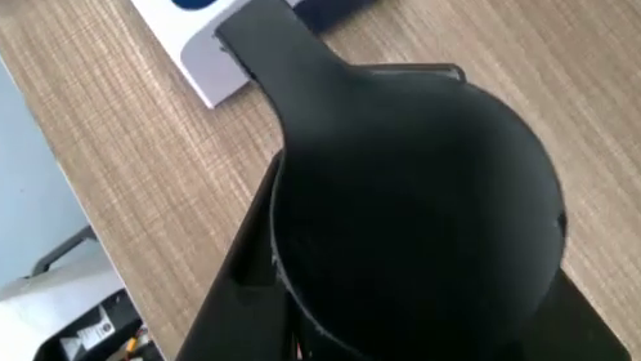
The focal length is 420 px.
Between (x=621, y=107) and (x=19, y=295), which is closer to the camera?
(x=621, y=107)

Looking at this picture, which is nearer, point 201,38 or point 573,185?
point 201,38

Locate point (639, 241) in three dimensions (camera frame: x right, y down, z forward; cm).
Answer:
(12.4, 2.4, 15.8)

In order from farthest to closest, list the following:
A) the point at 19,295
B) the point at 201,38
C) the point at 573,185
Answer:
the point at 19,295
the point at 573,185
the point at 201,38

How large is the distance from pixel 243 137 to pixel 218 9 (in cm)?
6.3

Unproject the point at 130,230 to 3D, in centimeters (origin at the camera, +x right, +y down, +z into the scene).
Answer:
(-8.1, 2.1, 18.2)

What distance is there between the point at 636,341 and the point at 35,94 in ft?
0.902

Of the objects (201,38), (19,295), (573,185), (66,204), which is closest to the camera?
(201,38)

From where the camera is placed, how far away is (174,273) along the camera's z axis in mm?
177

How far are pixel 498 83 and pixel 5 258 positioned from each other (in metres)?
1.087

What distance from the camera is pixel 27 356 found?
2.147 ft

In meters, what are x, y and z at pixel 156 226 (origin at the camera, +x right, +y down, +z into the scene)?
(-0.070, 0.019, 0.181)

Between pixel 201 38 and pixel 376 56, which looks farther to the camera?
pixel 376 56

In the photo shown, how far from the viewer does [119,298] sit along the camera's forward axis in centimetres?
70.0

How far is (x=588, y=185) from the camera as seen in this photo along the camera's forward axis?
0.163m

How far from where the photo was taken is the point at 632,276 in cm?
15.6

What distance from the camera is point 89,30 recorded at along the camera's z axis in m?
0.199

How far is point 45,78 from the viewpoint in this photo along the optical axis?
0.199 meters

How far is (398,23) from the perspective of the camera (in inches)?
7.19

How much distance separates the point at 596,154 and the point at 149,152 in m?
0.188

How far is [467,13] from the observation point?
180mm

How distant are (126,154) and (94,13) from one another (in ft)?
0.234

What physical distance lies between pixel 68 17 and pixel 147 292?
135 mm
